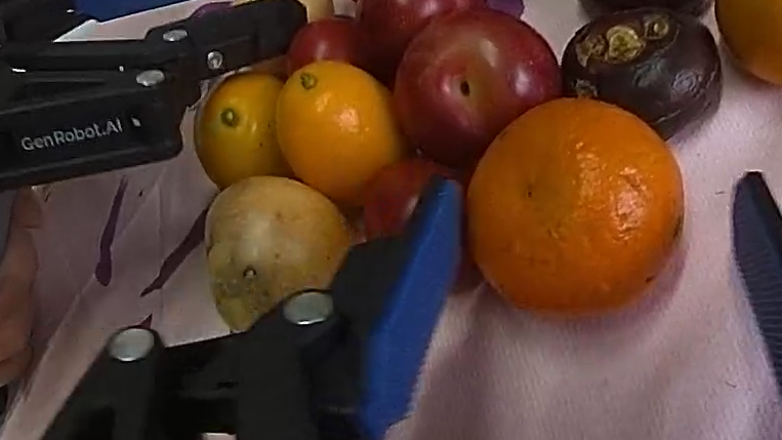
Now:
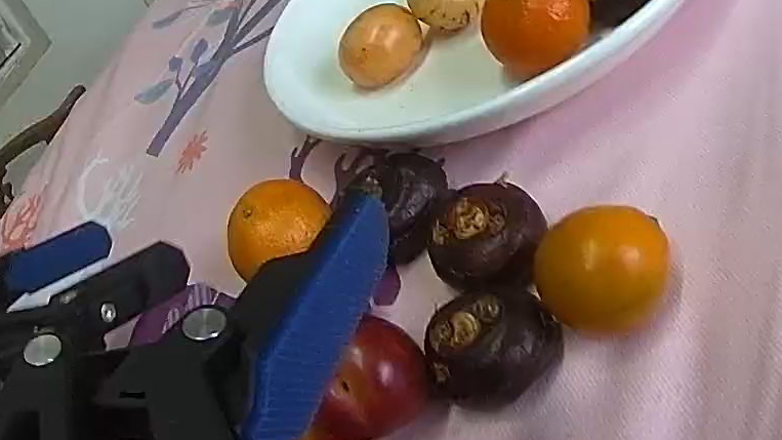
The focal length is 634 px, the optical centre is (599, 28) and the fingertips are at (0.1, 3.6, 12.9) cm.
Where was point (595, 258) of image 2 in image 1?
out of view
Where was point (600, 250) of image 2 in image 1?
out of view
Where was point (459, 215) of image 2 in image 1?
out of view
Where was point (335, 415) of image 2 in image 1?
[444, 125]
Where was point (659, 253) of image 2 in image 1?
out of view
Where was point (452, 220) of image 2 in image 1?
out of view
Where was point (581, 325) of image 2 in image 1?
[758, 63]
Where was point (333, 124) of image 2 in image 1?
out of view
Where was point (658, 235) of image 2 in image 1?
out of view
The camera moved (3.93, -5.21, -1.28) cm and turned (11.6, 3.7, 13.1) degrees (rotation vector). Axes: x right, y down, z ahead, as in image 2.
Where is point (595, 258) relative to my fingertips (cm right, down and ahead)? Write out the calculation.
Match in image 1: out of view, so can't triangulate
Depth ≈ 16.0 cm
Right of the camera ≈ -0.1 cm
Down from the camera ≈ 6.1 cm
From the fingertips = (right, down, depth) − fingertips = (-0.1, 6.1, 16.0) − (0.1, 3.6, 12.9) = (-0.2, 2.5, 3.1) cm
Between the fingers? no
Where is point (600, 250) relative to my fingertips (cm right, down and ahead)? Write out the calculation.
Match in image 1: out of view, so can't triangulate
Depth ≈ 16.0 cm
Right of the camera ≈ 0.0 cm
Down from the camera ≈ 5.9 cm
From the fingertips = (right, down, depth) − fingertips = (0.0, 5.9, 16.0) − (0.1, 3.6, 12.9) = (-0.1, 2.3, 3.1) cm
Between the fingers? no
